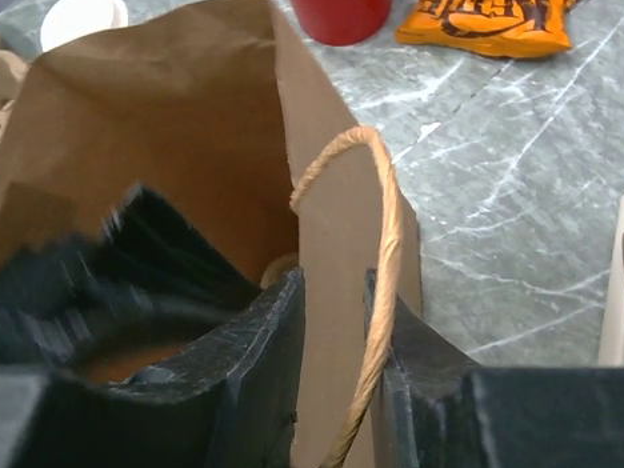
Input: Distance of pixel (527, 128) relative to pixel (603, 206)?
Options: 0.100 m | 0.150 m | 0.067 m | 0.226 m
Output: 0.100 m
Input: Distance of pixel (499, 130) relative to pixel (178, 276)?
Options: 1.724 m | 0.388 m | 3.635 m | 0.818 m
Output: 0.388 m
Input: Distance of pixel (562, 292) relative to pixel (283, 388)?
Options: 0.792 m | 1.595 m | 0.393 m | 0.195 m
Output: 0.393 m
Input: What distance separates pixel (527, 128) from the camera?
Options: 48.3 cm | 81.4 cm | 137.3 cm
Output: 48.3 cm
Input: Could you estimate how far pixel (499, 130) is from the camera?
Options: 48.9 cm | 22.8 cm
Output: 48.9 cm
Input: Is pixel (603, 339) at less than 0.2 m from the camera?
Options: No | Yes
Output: No
